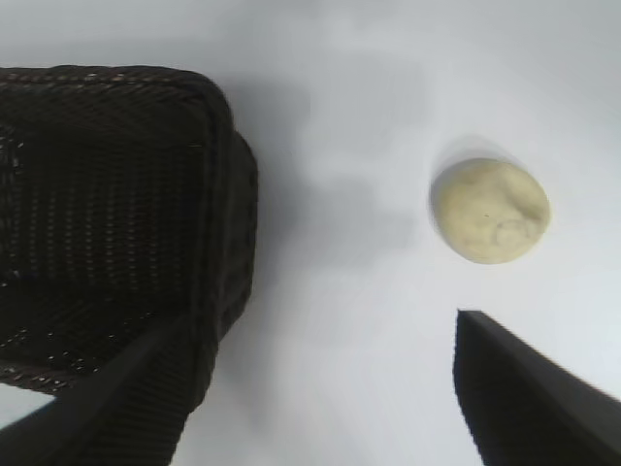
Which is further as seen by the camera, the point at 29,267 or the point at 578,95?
the point at 29,267

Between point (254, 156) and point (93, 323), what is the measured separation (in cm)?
16.8

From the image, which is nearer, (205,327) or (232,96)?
(205,327)

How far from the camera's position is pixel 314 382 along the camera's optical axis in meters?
0.347

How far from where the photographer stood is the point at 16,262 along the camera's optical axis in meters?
0.431

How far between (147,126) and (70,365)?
0.165 m

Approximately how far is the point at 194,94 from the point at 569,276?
242 millimetres

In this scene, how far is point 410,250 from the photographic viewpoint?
33.4 centimetres

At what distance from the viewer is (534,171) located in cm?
31.5

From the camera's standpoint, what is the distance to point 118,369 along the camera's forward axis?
9.2 cm

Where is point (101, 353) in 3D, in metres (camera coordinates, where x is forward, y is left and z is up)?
(0.326, 0.138, -0.085)

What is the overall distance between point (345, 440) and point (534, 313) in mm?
149

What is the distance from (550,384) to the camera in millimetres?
84

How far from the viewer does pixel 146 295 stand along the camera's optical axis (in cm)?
39.0

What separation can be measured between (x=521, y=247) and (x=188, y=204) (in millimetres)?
238

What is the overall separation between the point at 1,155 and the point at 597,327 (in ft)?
1.537

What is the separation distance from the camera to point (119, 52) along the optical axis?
420mm

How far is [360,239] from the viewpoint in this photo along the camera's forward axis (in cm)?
34.5

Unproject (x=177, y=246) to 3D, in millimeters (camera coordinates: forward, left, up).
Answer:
(384, 106, -18)

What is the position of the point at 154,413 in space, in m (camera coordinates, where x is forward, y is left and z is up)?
(0.097, 0.031, -0.037)

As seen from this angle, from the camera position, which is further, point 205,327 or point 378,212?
point 378,212
